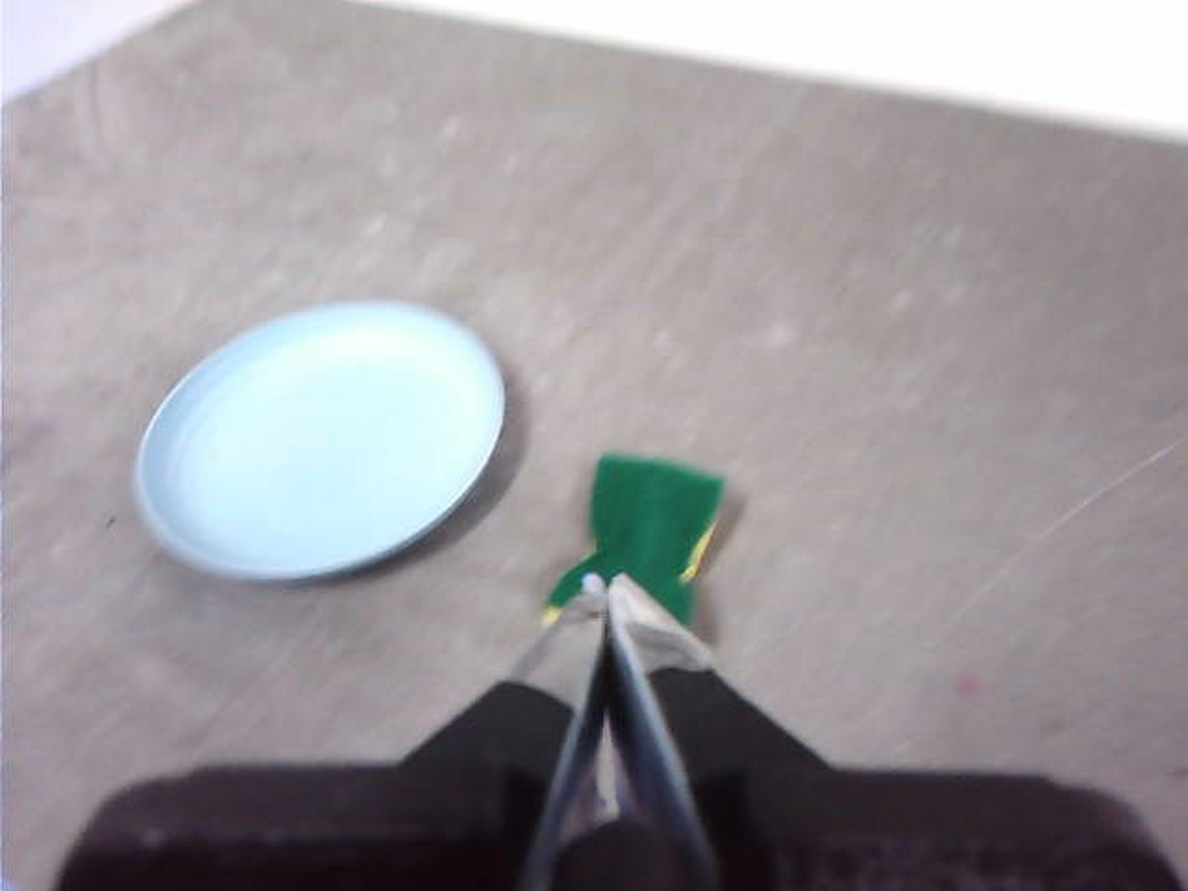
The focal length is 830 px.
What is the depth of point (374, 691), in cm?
39.7
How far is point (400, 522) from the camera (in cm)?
45.1
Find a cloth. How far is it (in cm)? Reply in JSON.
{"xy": [650, 520], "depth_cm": 41.0}
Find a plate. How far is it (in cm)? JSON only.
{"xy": [322, 439], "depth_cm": 49.5}
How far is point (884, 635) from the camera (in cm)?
40.2
